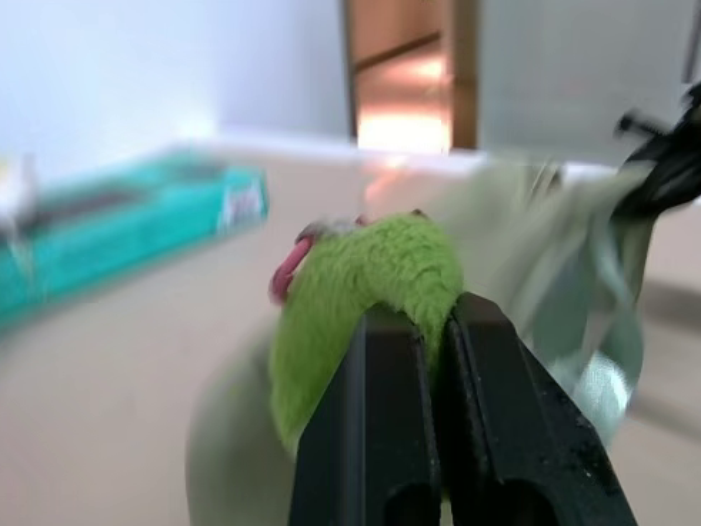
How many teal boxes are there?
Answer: There is one teal box.
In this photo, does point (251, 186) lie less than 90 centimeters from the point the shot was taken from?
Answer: Yes
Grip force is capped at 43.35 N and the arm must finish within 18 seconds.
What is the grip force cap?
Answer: The grip force cap is 43.35 N.
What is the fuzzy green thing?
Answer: A small plush item
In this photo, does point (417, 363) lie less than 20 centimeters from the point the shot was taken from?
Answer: Yes
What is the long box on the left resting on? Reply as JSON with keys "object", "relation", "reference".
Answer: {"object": "long box", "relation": "on", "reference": "pale tabletop"}
